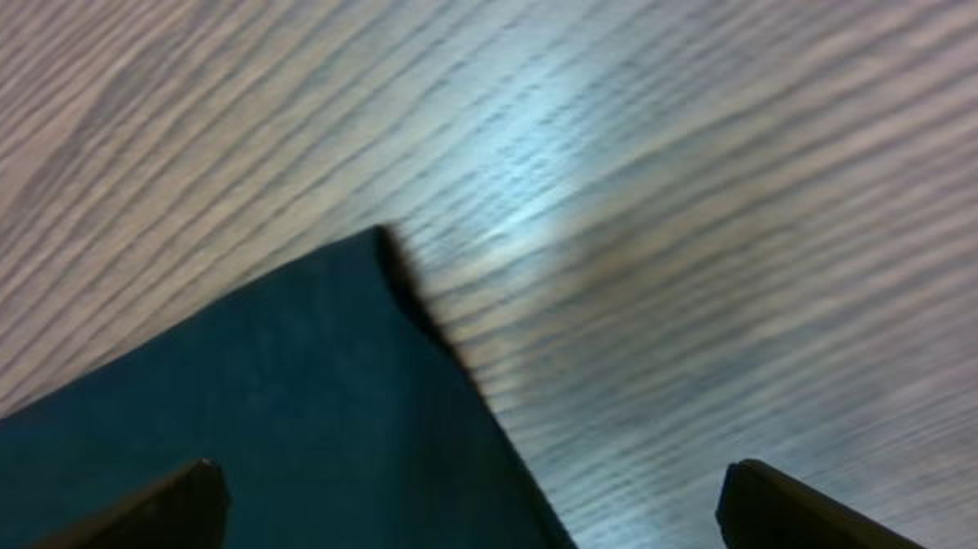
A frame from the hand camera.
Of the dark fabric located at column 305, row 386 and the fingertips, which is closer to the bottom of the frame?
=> The fingertips.
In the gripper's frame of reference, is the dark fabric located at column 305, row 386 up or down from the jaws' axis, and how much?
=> Down 4.2cm.
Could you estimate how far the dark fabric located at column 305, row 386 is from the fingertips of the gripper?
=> 11.8cm.
